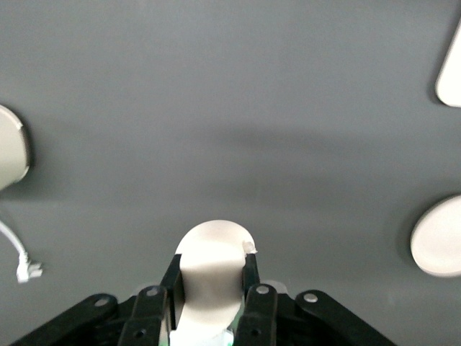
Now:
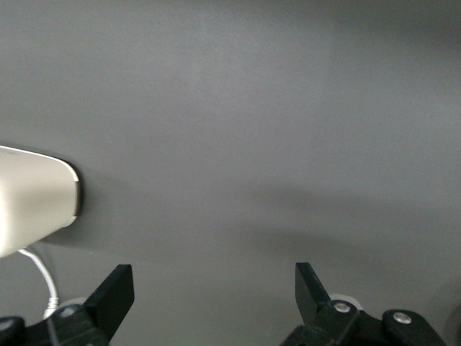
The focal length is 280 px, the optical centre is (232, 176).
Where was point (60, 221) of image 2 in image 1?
[11, 176]
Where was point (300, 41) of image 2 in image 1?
out of view
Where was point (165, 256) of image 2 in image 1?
[136, 200]
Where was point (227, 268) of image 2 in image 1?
[202, 204]
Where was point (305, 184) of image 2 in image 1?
[275, 111]
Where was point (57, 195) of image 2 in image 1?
[0, 144]
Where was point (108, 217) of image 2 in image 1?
[67, 165]
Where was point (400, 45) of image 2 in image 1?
out of view
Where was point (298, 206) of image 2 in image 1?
[268, 135]
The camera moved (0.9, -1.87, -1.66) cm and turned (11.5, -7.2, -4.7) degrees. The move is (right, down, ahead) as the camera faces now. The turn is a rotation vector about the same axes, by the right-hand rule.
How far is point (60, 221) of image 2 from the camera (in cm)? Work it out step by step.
Same point in image 1: (11, 176)
Lens distortion: small
Without the rotation = (11, 176) rotated by (-11.5, 7.2, 4.7) degrees = (59, 215)
Shift in y = 215 - 221 = -6 px, too small to triangulate
Estimated depth ≈ 49.2 cm
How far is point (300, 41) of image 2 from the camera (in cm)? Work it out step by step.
Same point in image 1: out of view, so can't triangulate
Estimated depth ≈ 43.9 cm
